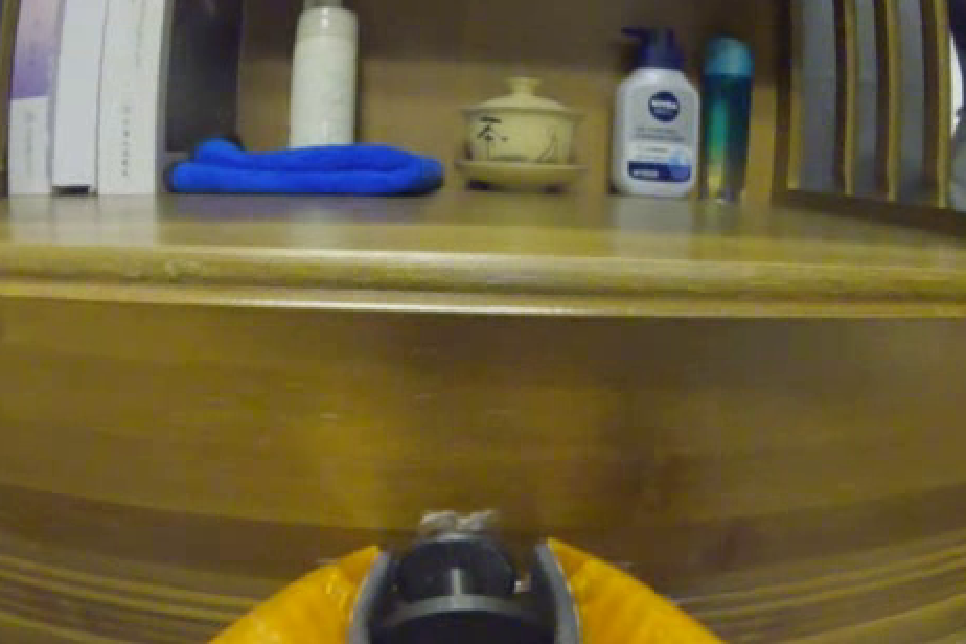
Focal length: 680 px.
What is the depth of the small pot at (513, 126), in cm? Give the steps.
Physical span: about 7.1 cm
Edges: (464, 117), (577, 123)
Apparent span = sqrt((577 - 464)^2 + (123 - 117)^2) = 113 px
Distance from the camera = focal length * physical span / apparent span = 680 * 7.1 / 113 = 42.7 cm
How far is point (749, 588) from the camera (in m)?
0.161
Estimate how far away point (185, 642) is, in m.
0.154
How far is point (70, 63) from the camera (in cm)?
30.2
